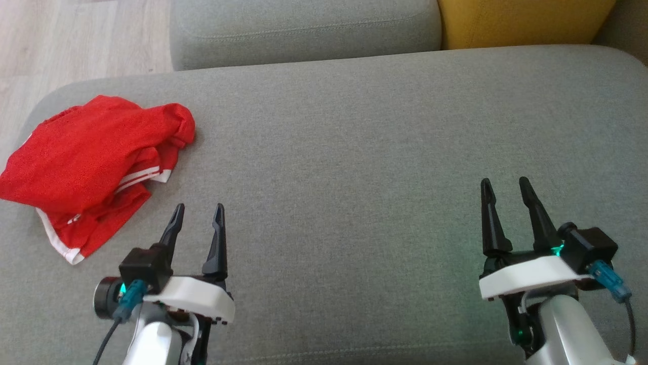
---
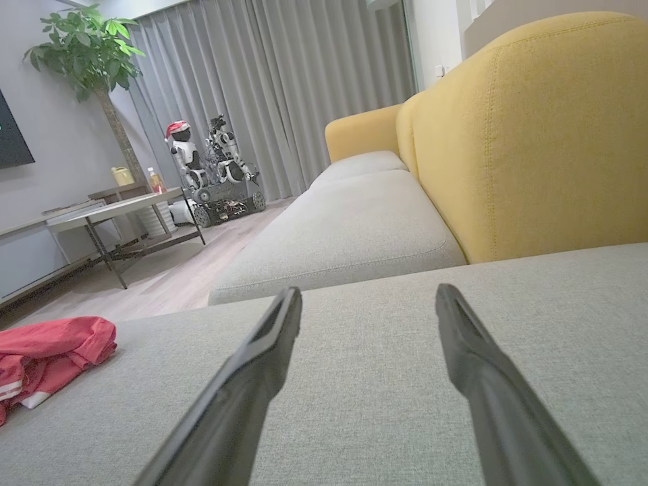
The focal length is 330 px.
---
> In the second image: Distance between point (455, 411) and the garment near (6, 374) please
0.46 m
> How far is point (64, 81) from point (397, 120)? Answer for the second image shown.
2.85 m
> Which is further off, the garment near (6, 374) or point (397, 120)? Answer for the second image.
point (397, 120)
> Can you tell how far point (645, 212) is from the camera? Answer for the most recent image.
0.48 m
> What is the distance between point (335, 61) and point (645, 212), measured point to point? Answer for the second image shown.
3.53 m
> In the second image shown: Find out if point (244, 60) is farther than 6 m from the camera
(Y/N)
N
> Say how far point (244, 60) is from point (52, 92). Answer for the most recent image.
1.69 m
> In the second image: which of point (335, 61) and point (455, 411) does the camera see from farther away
point (335, 61)
